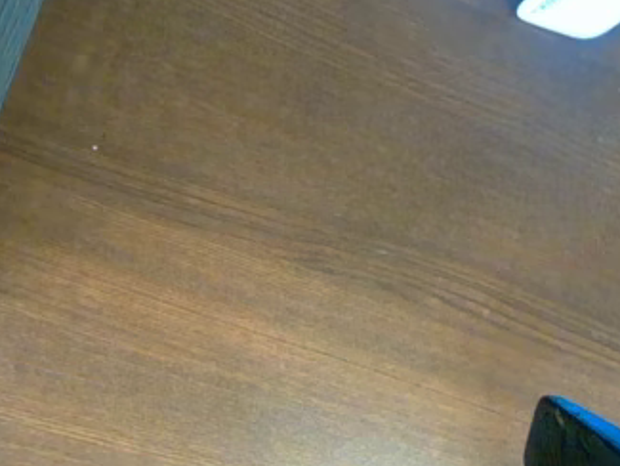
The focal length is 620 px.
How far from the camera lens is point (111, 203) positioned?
45.8 centimetres

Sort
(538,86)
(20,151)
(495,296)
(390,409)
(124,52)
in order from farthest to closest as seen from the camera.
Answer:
(538,86) → (495,296) → (390,409) → (124,52) → (20,151)

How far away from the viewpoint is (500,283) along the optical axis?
0.564 meters

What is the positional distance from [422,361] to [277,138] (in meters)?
0.220

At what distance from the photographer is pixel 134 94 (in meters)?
0.473

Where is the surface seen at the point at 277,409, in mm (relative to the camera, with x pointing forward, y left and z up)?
(486, 27, -137)

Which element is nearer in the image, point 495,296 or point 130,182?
point 130,182

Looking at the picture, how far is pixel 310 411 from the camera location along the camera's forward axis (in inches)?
19.47

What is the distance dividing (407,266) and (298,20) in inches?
8.97

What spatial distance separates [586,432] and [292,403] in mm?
419

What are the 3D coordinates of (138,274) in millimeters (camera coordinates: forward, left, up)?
(460, 131, -31)

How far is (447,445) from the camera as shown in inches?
20.89

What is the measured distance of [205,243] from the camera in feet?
1.573

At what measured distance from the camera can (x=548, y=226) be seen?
1.925ft

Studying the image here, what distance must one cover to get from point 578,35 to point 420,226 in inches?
9.70

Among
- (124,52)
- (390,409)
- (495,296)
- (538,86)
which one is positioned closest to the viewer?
(124,52)

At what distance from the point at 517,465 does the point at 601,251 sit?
0.207 metres

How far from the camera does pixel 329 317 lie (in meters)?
0.508

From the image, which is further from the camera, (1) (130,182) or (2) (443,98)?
(2) (443,98)

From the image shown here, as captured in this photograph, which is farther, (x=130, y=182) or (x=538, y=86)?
(x=538, y=86)

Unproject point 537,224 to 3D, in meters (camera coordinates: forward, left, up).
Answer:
(0.583, -0.199, 0.008)

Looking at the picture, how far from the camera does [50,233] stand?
440 mm

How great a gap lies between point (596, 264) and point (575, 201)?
0.060 meters
